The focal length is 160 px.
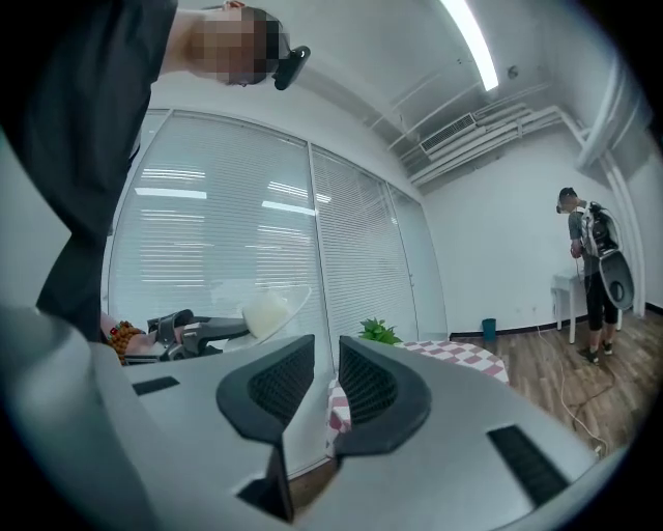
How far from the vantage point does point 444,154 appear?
1.815 m

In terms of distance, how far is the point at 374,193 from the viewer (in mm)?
1563

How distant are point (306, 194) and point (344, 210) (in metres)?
0.340

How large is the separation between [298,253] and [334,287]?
0.999 ft

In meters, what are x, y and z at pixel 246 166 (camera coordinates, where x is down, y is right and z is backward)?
(-0.585, -0.513, -0.805)

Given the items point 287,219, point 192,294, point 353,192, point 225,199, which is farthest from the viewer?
point 353,192

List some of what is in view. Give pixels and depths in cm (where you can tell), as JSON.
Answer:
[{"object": "plate", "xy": [292, 300]}, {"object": "food", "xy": [263, 310], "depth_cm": 21.4}, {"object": "table", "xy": [456, 357], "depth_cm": 58.5}]

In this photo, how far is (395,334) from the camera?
4.040 feet

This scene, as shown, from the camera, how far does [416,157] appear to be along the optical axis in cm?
232.4

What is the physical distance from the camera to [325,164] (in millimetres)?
1222

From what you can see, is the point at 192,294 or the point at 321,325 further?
the point at 321,325

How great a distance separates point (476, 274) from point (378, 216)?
1.950m

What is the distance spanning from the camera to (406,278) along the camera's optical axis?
5.038ft

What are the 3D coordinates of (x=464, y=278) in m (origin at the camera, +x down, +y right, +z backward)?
(0.264, 2.156, -2.046)

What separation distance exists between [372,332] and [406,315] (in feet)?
3.002

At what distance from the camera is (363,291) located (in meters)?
1.110

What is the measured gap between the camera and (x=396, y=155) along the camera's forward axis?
7.998ft

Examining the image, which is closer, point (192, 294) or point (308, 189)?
point (192, 294)
